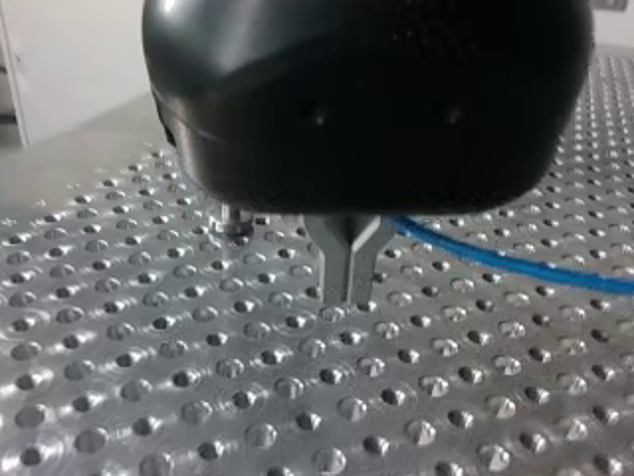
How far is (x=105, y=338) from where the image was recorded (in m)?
0.193

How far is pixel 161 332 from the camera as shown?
0.648 feet

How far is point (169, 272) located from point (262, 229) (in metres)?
0.050

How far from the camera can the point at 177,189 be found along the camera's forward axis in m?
0.287

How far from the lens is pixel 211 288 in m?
0.221

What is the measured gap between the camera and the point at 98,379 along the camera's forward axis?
17.7cm

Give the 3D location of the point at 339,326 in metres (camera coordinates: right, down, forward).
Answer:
(0.008, 0.030, 0.207)

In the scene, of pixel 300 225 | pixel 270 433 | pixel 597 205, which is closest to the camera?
pixel 270 433

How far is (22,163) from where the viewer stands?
298mm

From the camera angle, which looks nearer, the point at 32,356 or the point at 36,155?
the point at 32,356

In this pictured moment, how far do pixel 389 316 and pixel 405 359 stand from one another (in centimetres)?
2.1

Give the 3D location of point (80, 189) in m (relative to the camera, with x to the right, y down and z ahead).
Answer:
(-0.111, -0.023, 0.279)

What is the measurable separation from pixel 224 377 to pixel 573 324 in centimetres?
12.6

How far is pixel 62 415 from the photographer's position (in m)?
0.164

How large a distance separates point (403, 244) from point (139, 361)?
0.403 ft

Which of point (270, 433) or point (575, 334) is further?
point (575, 334)

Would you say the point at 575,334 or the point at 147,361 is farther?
the point at 575,334

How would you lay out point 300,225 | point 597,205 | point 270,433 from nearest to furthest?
point 270,433 → point 300,225 → point 597,205

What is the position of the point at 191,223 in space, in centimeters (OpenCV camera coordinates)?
(-5.5, -0.6, 26.0)

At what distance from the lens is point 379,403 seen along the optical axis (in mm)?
178

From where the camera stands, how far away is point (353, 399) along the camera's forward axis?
17.8cm

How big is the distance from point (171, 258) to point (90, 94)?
1.445 m

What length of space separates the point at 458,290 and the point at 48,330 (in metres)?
0.147
